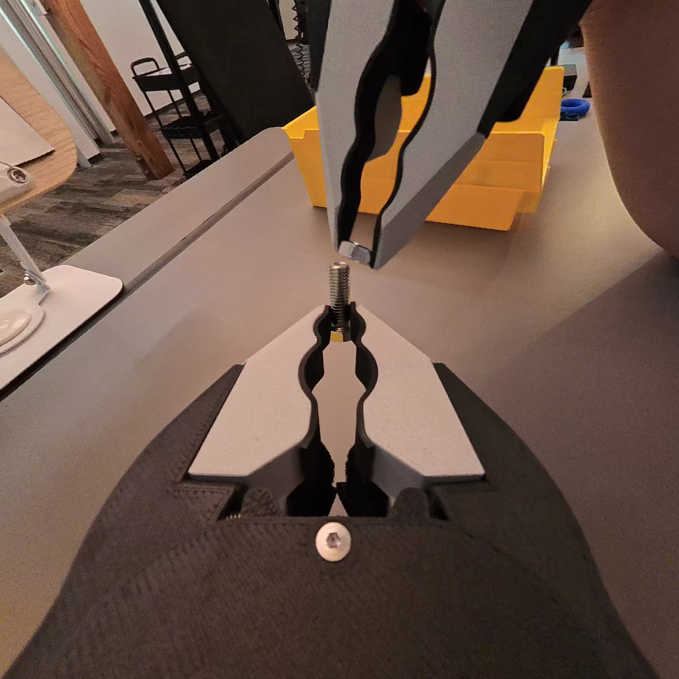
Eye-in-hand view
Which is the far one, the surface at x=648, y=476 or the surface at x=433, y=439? It would be the surface at x=648, y=476.
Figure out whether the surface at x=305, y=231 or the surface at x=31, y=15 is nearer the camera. The nearer one is the surface at x=305, y=231.
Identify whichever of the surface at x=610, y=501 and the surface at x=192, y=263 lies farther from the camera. The surface at x=192, y=263 is deeper.
